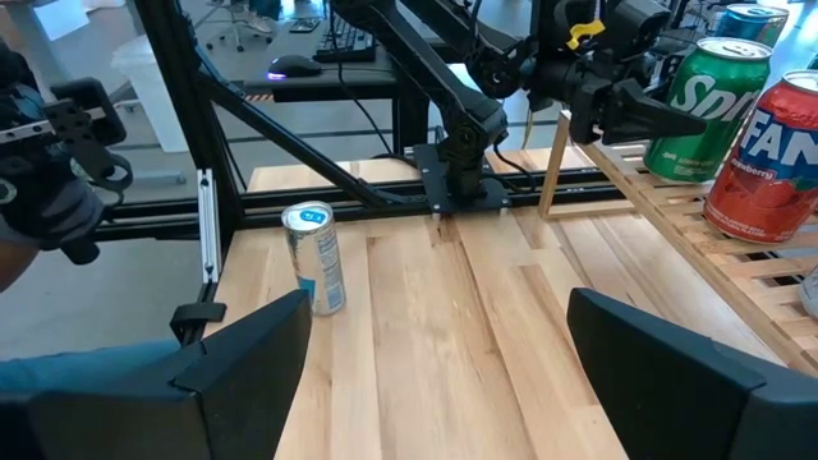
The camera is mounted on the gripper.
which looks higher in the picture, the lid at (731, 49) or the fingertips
the lid at (731, 49)

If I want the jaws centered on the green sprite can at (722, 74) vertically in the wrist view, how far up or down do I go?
2.3 in up

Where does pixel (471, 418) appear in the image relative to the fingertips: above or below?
below

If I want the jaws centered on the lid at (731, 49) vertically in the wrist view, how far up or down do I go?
3.1 in up

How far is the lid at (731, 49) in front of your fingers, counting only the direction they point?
approx. 10.9 in

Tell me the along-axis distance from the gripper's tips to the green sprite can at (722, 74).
approx. 10.4 in

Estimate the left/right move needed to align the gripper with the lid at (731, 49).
10.2 in right

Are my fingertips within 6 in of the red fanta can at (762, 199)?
no

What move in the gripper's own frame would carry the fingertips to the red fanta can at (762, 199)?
10.3 in right, 1.2 in down and 8.1 in forward

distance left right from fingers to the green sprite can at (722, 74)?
9.8 in right

